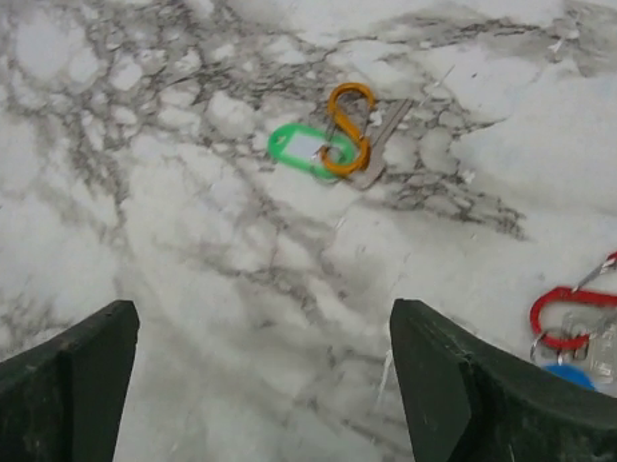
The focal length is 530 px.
Query: Which is more close to camera, the spot at pixel (464, 317) or the spot at pixel (395, 34)? Reply in plain English.
Result: The spot at pixel (464, 317) sits closer.
Query: I'm checking: the spot at pixel (518, 147) further than 7.2 in from the camera? True or false?
Result: true
Query: Please determine whether the spot at pixel (263, 250) is closer to the camera than the spot at pixel (44, 394). True or false?
Result: false
